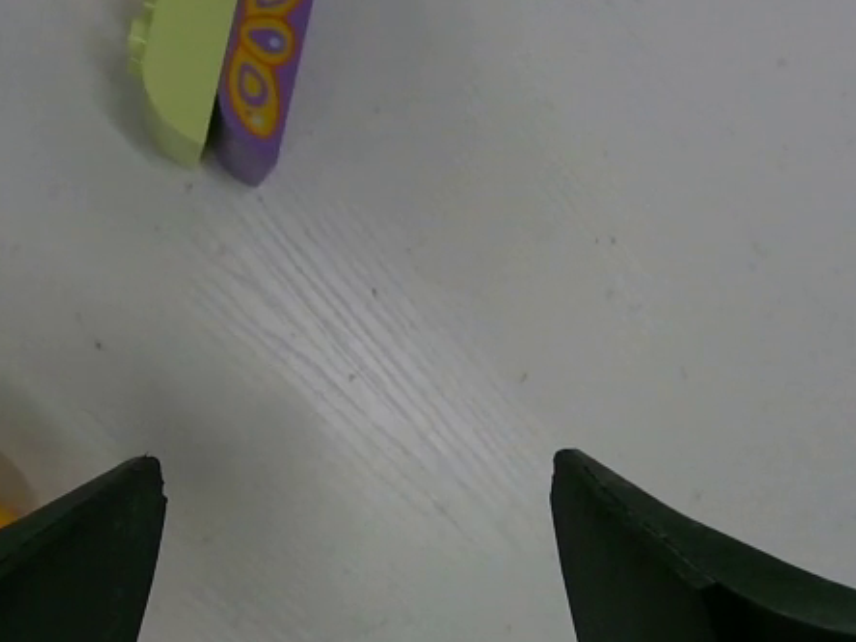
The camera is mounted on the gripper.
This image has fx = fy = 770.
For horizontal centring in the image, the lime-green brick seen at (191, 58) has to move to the right.
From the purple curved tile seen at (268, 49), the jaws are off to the right as seen in the photo.
